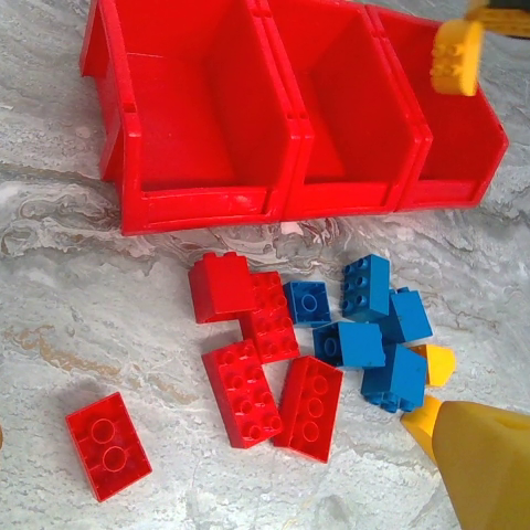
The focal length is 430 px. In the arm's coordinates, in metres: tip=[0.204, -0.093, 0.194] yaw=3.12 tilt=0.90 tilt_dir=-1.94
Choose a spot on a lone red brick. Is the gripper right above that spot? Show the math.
Lone red brick: pixel (106, 445)
Where the gripper would land: (95, 435)
Error right in the picture: about 0.006 m
Error up in the picture: about -0.006 m
Picture right, in the arm's axes = (cos(yaw), sin(yaw)) = (cos(3.12), sin(3.12)) = (-1.000, 0.022)
Picture up, in the arm's axes = (-sin(yaw), cos(yaw)) = (-0.022, -1.000)
Move = error right * picture right + error up * picture up = 0.006 * (-1.000, 0.022) + (-0.006) * (-0.022, -1.000) = (-0.006, 0.006) m
New position = tip + move = (0.204, -0.093) + (-0.006, 0.006) = (0.198, -0.087) m
Distance to move = sqrt((-0.006)^2 + 0.006^2) = 0.008 m
Lined up (within 0.02 m)? 0.008 < 0.02, so yes
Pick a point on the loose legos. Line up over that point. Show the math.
Loose legos: pixel (242, 391)
Where the gripper would land: (95, 435)
Error right in the picture: about 0.090 m
Error up in the picture: about 0.027 m
Picture right, in the arm's axes = (cos(yaw), sin(yaw)) = (cos(3.12), sin(3.12)) = (-1.000, 0.022)
Picture up, in the arm's axes = (-sin(yaw), cos(yaw)) = (-0.022, -1.000)
Move = error right * picture right + error up * picture up = 0.090 * (-1.000, 0.022) + 0.027 * (-0.022, -1.000) = (-0.091, -0.025) m
New position = tip + move = (0.204, -0.093) + (-0.091, -0.025) = (0.113, -0.118) m
Distance to move = sqrt((-0.091)^2 + (-0.025)^2) = 0.094 m
Lined up to begin with (within 0.02 m)? 0.094 >= 0.02, so no
